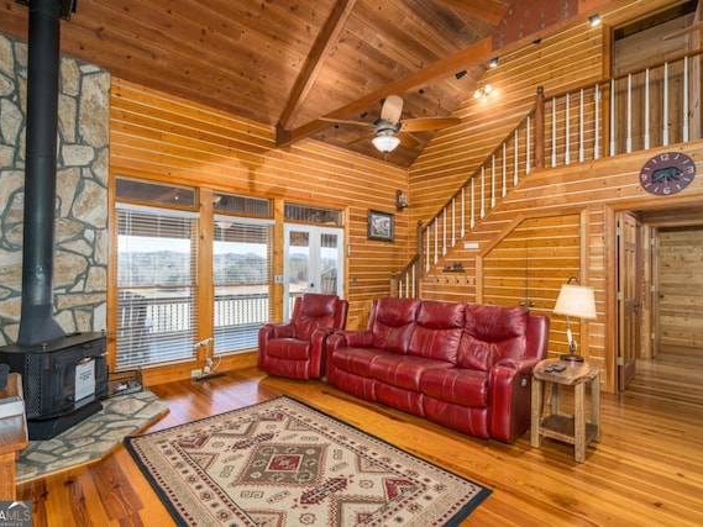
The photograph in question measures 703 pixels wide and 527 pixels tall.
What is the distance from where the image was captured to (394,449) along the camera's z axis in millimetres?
2868

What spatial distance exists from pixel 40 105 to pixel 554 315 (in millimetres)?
5871

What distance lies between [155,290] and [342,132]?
383 cm

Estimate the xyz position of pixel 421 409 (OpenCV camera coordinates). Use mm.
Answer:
(639, 1325, 3425)

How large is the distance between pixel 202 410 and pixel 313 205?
3.61 metres

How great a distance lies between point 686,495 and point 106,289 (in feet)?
17.1

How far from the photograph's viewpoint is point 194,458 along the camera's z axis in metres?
2.72

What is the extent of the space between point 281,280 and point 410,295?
2.40 metres

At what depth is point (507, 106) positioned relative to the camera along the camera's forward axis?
6256 mm

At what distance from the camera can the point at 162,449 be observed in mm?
2844

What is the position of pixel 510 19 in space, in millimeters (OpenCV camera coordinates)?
(1364, -2094, 3234)

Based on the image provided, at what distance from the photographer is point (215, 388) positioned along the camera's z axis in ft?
14.4

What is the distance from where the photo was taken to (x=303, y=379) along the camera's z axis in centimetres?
452

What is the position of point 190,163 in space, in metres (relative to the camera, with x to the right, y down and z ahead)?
(-2.05, -1.28, 4.79)

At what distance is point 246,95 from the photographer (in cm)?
504

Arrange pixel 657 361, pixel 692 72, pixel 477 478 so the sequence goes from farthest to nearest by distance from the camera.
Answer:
pixel 657 361 > pixel 692 72 > pixel 477 478

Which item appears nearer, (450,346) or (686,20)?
(450,346)

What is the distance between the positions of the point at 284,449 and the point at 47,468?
1.58 metres

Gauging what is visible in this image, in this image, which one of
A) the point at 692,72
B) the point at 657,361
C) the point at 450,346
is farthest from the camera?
the point at 657,361

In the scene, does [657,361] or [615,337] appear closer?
[615,337]

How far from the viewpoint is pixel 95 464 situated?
104 inches

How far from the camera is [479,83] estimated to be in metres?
6.61

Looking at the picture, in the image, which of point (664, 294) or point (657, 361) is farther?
point (664, 294)
